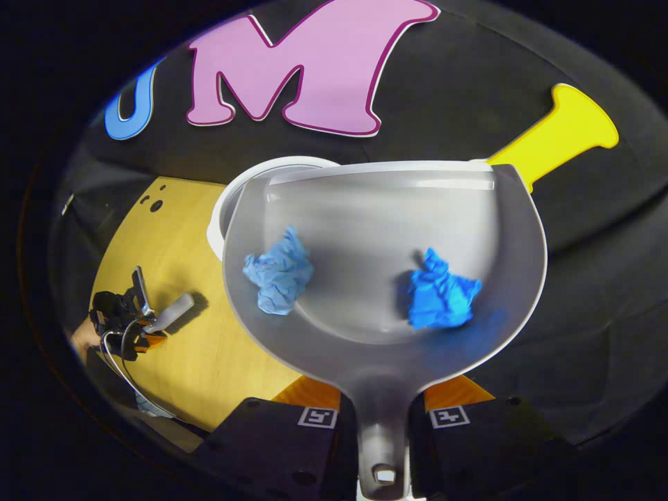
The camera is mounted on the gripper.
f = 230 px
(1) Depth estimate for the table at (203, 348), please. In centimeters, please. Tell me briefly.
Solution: The table at (203, 348) lies at roughly 39.1 centimeters from the camera.
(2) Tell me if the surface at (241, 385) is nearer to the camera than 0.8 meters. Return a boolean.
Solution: true
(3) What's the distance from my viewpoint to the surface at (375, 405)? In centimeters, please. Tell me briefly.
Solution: The surface at (375, 405) is at a depth of 7.9 centimeters.
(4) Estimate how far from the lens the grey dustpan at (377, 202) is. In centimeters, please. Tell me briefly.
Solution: The grey dustpan at (377, 202) has a depth from the camera of 17.0 centimeters.
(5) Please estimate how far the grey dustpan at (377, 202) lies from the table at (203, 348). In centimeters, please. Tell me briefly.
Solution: The 3D distance between the grey dustpan at (377, 202) and the table at (203, 348) comes to 49.3 centimeters.
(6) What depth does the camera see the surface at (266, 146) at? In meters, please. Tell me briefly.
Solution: The depth of the surface at (266, 146) is 0.363 meters.
